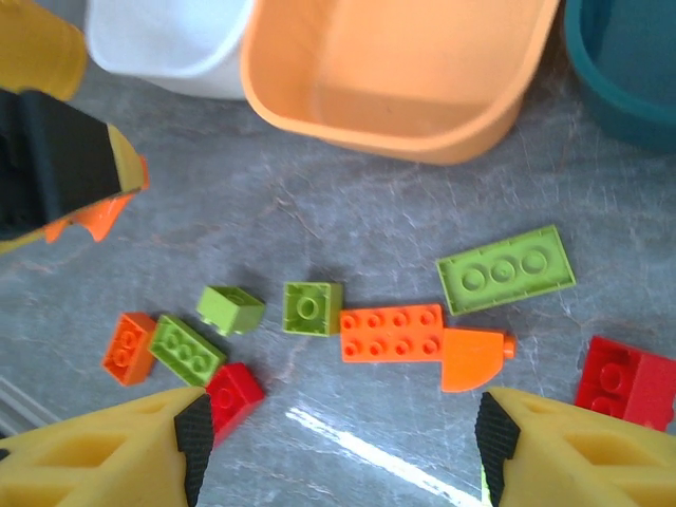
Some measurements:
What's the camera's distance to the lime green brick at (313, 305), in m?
About 0.262 m.
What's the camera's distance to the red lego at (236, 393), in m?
About 0.273 m.
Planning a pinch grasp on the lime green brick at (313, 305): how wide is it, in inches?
About 1.4 in.
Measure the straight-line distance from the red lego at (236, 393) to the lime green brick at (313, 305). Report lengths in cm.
About 8.0 cm.
